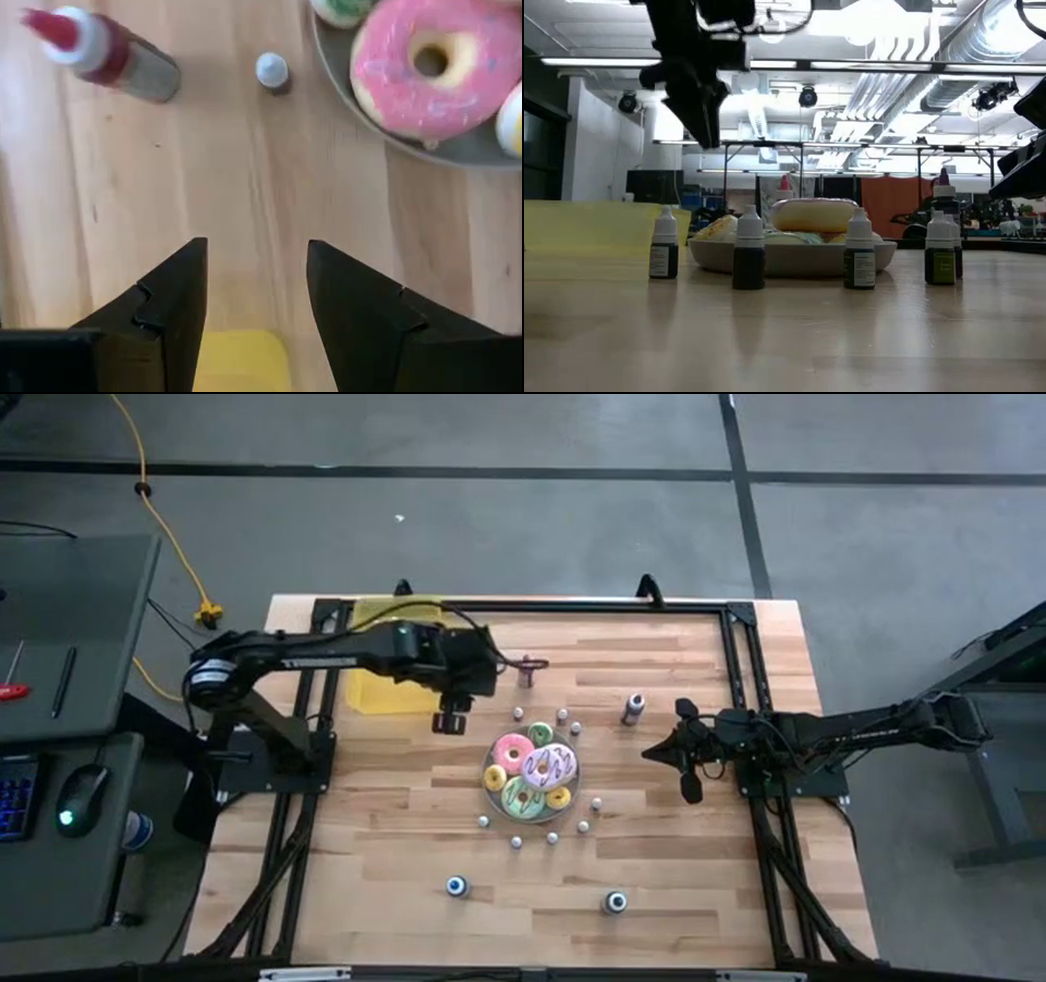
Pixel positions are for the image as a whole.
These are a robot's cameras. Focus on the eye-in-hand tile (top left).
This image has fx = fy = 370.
The plate near <343, 84>: lateral and vertical shift needed to align the TCP? No need to be exact. Reply in plain English.
Shift it 5 centimetres to the right and 4 centimetres up.
How much should the hand move in the plane perpendicular to the gripper's axis to point right at the small white-capped bottle near <272, 69>? No need to be exact. Reply in plain English.
Shift it 1 centimetre to the right and 5 centimetres up.
how much further forward from the jaw tips to the small white-capped bottle near <272, 69>
No need to be exact. Reply in plain English.
Approx. 11 centimetres.
